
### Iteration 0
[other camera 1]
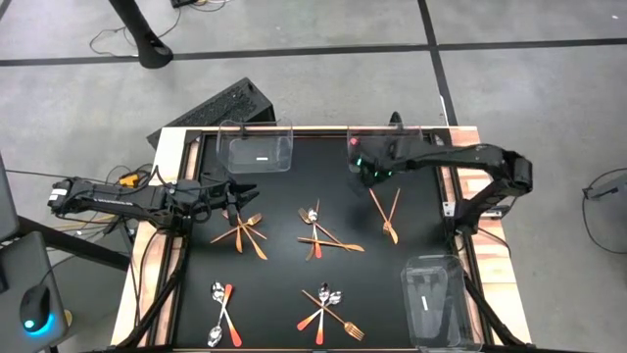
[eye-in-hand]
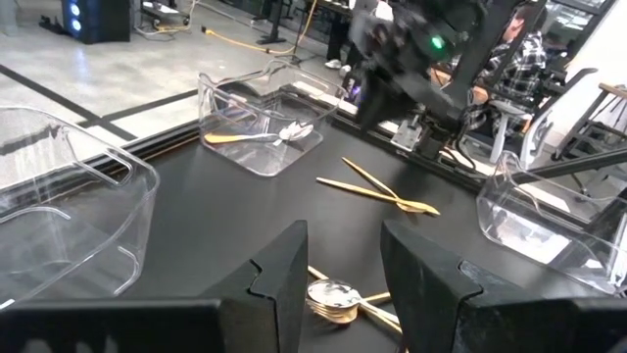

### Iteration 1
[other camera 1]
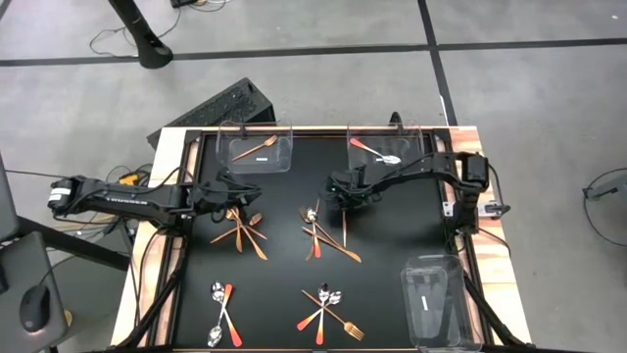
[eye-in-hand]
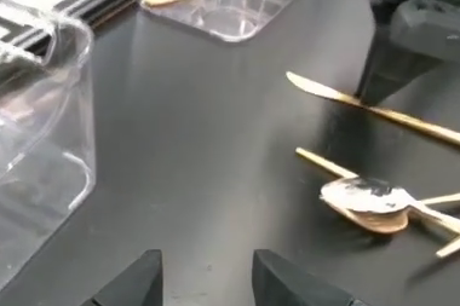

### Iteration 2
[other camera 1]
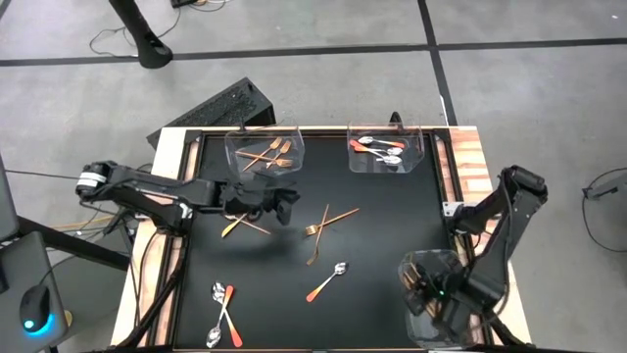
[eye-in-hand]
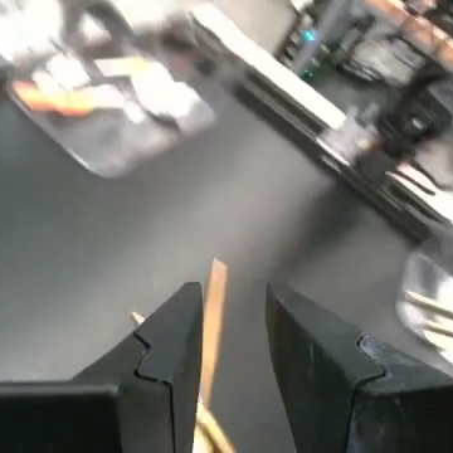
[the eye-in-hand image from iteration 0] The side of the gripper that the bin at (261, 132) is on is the left.
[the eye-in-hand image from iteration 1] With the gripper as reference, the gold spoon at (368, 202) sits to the right.
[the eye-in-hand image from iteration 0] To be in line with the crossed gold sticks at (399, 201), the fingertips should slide 12.8 cm to the right.
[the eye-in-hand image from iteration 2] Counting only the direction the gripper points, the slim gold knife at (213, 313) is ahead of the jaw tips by 21.0 cm.
